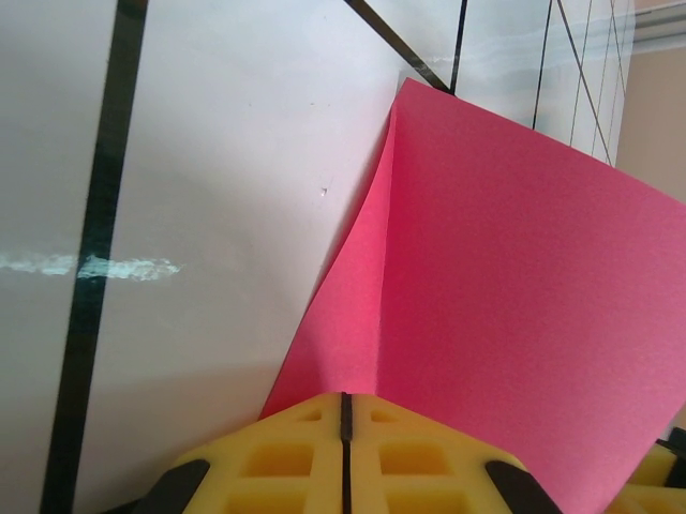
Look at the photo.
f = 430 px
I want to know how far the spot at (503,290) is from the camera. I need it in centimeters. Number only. 9.8
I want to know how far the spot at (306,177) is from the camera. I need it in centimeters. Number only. 8.7
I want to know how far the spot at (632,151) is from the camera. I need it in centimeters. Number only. 57.9
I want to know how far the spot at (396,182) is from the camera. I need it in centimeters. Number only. 11.0
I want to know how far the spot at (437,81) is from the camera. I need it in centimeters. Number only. 12.8
